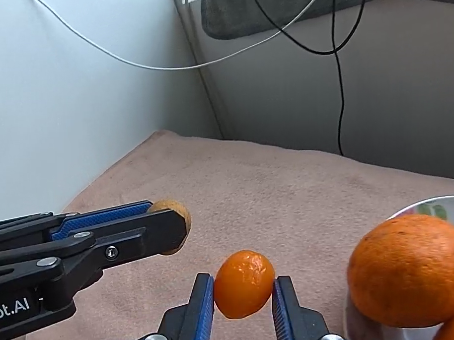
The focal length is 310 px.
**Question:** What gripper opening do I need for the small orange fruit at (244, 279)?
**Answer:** 22 mm.

